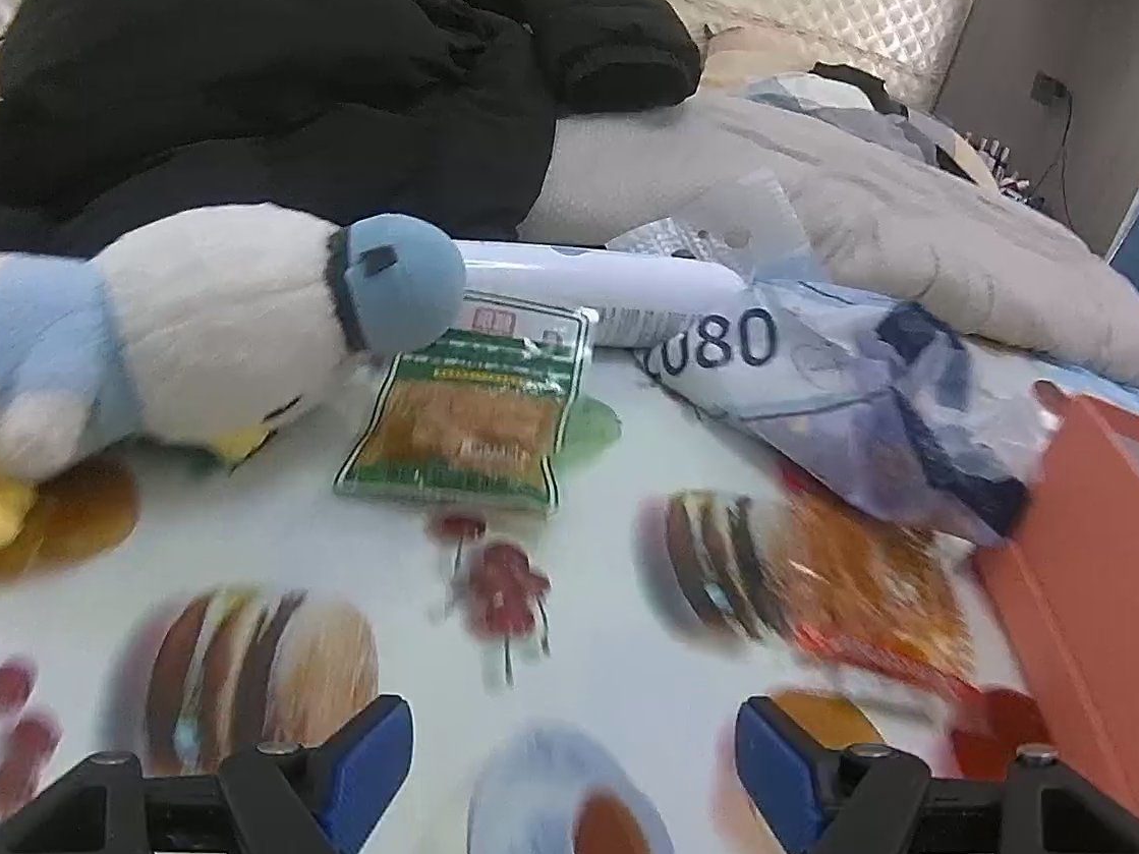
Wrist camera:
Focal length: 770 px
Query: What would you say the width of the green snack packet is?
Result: Approximately 9.4 centimetres
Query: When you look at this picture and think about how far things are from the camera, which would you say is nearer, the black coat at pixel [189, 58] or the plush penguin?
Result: The plush penguin
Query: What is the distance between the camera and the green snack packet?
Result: Approximately 35.6 centimetres
